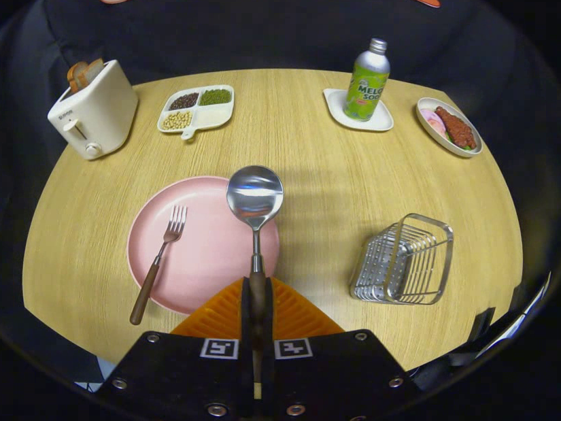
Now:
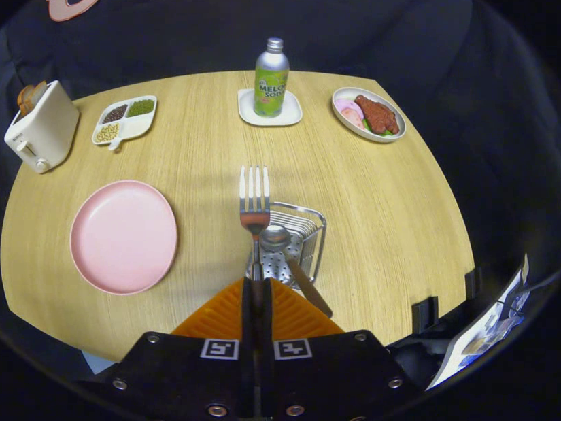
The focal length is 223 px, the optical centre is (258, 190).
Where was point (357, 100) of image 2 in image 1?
[437, 111]
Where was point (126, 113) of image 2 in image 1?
[198, 102]
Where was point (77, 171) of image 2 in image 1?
[137, 160]
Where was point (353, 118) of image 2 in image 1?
[438, 130]
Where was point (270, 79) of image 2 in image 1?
[372, 81]
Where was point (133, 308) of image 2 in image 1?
hidden
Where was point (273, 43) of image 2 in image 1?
[377, 43]
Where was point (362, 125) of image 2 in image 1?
[446, 137]
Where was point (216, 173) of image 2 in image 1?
[314, 175]
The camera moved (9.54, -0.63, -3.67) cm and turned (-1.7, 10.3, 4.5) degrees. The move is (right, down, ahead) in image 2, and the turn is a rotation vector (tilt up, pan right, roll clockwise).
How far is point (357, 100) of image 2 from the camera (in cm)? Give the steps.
Match in image 1: (437, 111)
Lens distortion: too large to triangulate
Estimated depth ≈ 46.9 cm
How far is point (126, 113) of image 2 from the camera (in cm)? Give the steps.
Match in image 1: (198, 102)
Lens distortion: too large to triangulate
Estimated depth ≈ 44.2 cm
